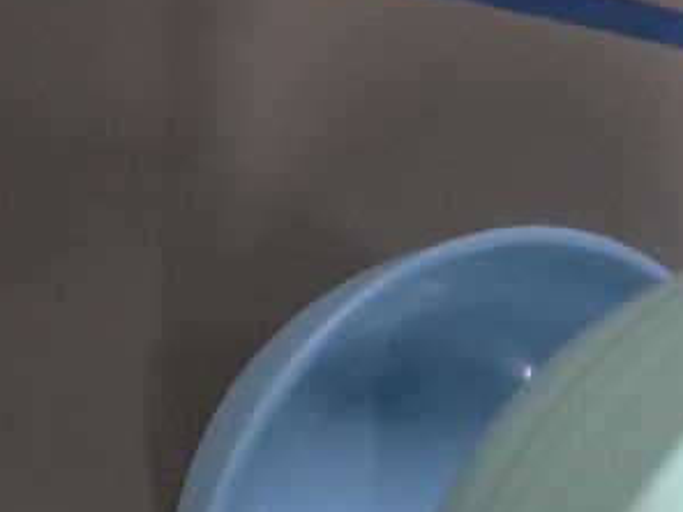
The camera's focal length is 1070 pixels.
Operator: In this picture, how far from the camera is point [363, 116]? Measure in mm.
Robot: 240 millimetres
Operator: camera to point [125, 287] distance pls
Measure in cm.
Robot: 21.5 centimetres
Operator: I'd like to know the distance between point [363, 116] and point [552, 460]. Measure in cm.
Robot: 14.3 centimetres
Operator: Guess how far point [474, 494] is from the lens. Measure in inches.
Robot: 4.6 inches
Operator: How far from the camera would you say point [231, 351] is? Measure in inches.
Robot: 8.9 inches
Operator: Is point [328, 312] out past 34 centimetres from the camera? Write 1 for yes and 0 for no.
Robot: 0
